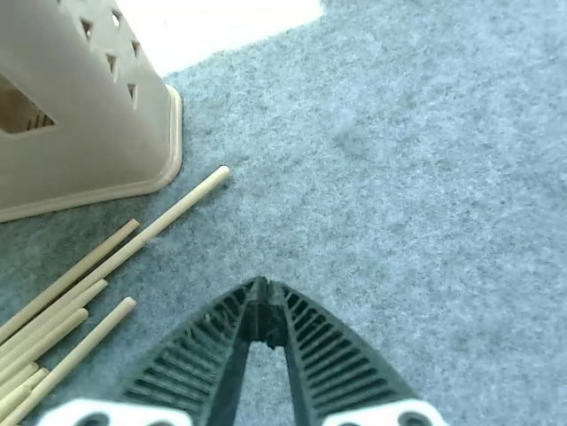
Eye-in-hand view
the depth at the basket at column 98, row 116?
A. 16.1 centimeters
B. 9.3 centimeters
A
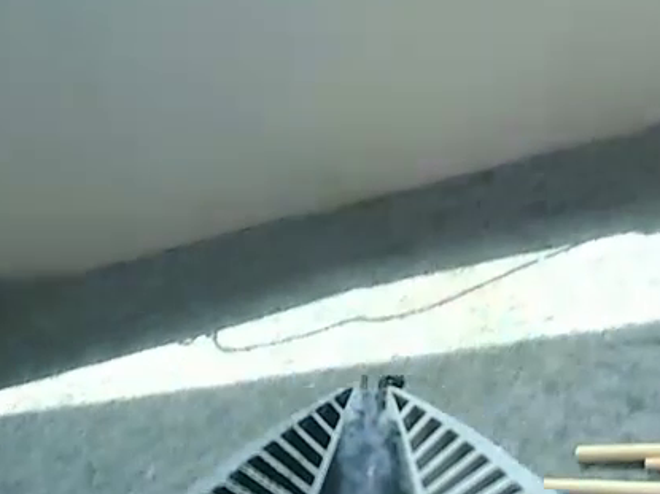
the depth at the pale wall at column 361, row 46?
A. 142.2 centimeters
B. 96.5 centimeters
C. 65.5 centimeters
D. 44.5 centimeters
D
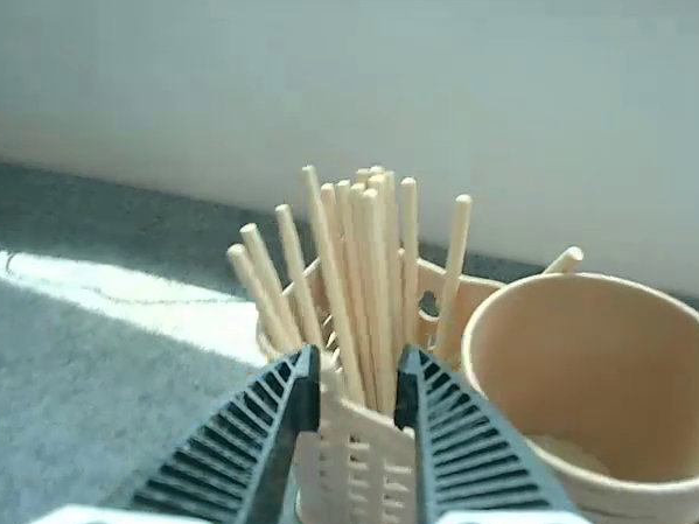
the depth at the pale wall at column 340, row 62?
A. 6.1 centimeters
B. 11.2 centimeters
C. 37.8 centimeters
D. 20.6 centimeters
C
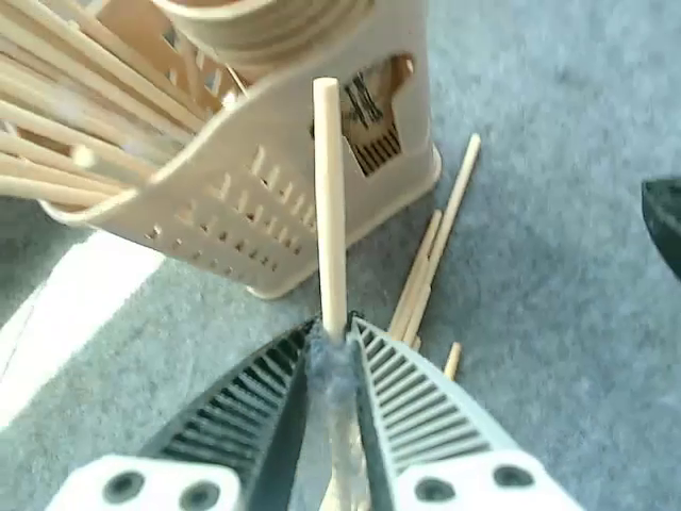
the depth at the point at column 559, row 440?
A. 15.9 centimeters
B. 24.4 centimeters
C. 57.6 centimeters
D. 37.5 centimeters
B
